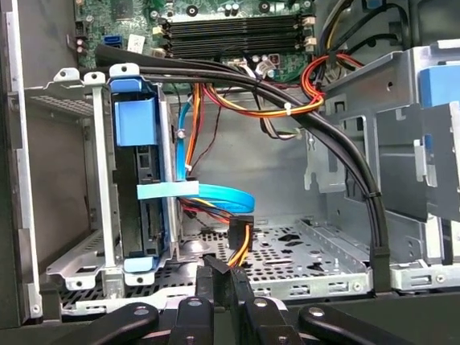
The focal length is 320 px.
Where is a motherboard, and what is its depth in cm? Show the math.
Pixel: (158, 7)
Opposite edges: (76, 20), (310, 20)
Apparent size = 310 - 76 = 234 px
Physical size ~ 23.5 cm
Depth = focal length * physical size / apparent size = 320 * 23.5 / 234 = 32.1 cm
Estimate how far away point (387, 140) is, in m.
0.217
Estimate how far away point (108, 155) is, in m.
0.193
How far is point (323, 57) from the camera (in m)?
0.292
